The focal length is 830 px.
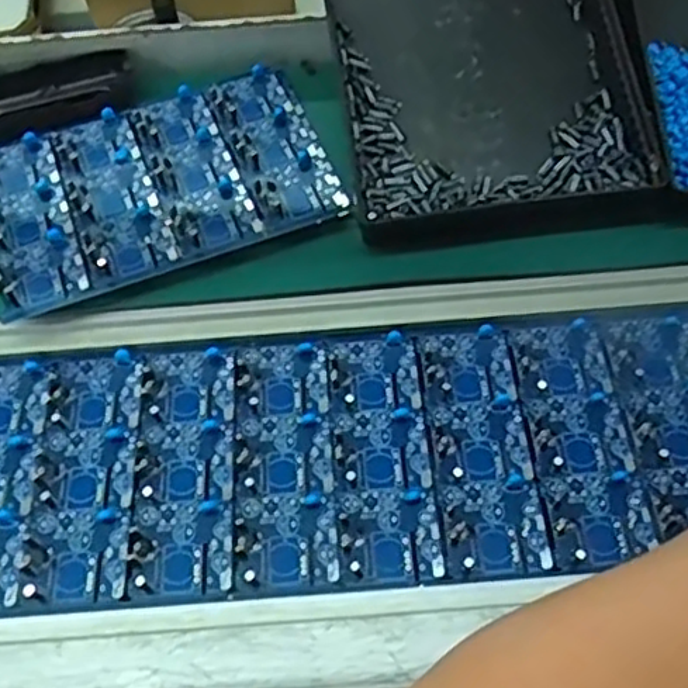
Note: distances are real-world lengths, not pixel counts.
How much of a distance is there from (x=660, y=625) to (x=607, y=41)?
1.104 feet

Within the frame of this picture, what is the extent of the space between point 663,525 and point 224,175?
11.78 inches

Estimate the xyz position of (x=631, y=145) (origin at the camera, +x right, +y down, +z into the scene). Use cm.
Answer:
(16.7, -11.5, 47.8)

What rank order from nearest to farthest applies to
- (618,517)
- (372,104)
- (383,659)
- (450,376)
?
(383,659)
(618,517)
(450,376)
(372,104)

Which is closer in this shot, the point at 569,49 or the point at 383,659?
the point at 383,659

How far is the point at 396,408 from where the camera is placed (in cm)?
43.5

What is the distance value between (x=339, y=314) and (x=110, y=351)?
12.7 cm

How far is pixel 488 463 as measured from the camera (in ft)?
1.372

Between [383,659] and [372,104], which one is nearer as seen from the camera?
[383,659]

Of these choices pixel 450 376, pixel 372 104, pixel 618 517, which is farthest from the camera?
pixel 372 104

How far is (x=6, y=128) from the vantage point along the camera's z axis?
51.3 centimetres

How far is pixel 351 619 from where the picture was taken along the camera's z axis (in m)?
0.371

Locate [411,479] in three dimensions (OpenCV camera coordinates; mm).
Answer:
(33, 66, 416)

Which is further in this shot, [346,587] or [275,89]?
[275,89]

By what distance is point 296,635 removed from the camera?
36.8 centimetres

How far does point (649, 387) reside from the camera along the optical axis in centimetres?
43.6

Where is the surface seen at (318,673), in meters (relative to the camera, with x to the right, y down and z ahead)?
(-0.011, 0.136, 0.359)

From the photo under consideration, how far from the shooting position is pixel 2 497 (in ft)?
1.364

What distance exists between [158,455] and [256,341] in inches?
3.19

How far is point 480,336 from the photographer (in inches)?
17.92

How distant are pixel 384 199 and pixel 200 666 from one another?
0.830ft

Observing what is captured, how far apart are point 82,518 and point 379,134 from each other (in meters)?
0.269

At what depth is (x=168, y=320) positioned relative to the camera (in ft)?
1.499
